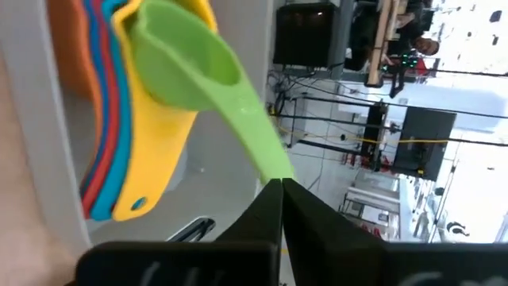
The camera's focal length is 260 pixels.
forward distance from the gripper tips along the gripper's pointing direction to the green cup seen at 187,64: 22 mm.
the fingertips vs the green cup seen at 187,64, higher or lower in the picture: Lower.
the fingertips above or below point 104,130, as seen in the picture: Below.
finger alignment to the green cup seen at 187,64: Left 40 mm, then up 49 mm.
